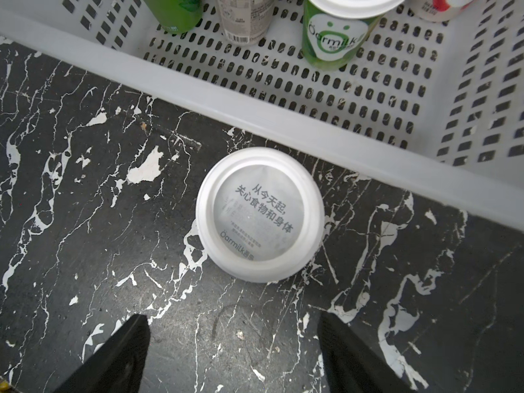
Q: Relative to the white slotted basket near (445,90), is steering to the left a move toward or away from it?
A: Away from.
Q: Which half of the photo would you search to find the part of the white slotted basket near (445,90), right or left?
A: Right.
